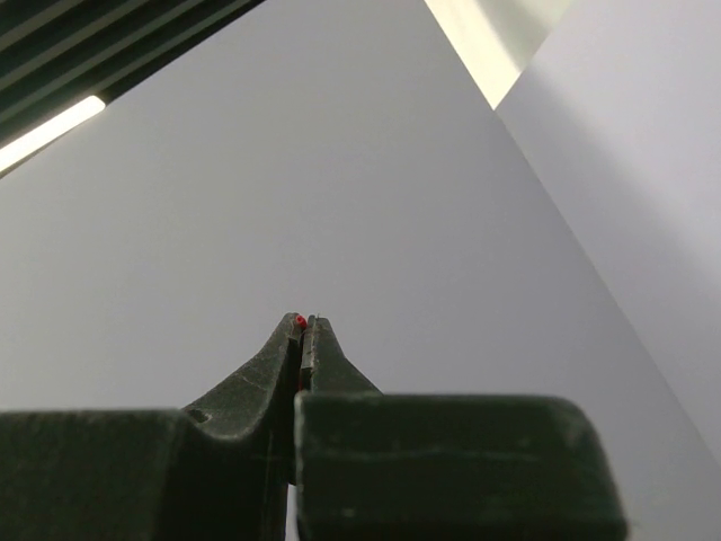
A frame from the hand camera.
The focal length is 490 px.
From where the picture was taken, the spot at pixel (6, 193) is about 72.9 centimetres away.
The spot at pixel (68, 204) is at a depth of 72.3 centimetres.
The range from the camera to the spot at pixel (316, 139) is 70.2 centimetres.
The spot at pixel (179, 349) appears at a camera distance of 71.6 centimetres.
